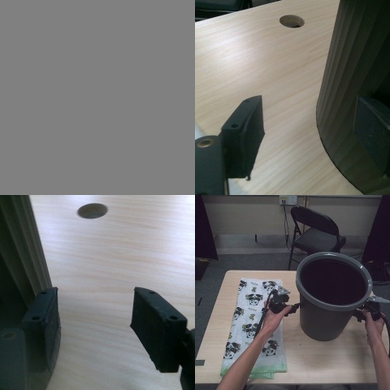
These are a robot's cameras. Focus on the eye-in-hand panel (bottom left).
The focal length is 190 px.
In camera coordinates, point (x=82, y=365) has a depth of one hundred fifty-four millimetres.
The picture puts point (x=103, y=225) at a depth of two hundred seventy-seven millimetres.
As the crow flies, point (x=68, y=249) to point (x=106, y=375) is one hundred sixty-two millimetres.
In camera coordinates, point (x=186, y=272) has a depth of two hundred thirteen millimetres.
